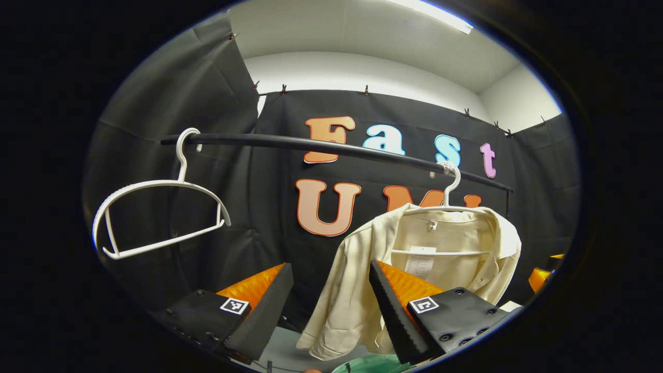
Prompt: what depth is the spot at pixel (x=383, y=209) at
Response: Roughly 32.3 inches

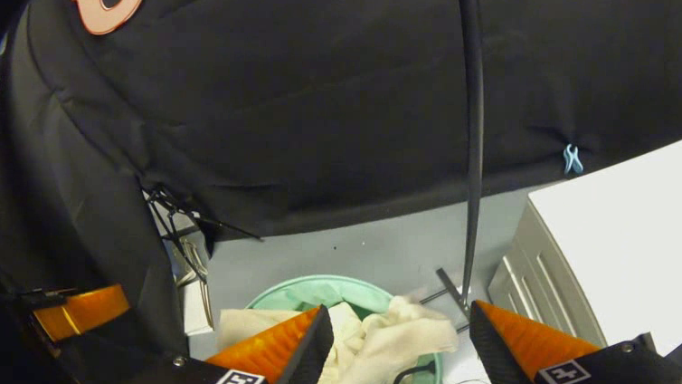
Prompt: what depth is the white ribbed cabinet at (x=624, y=243) at
Response: Roughly 12.2 inches

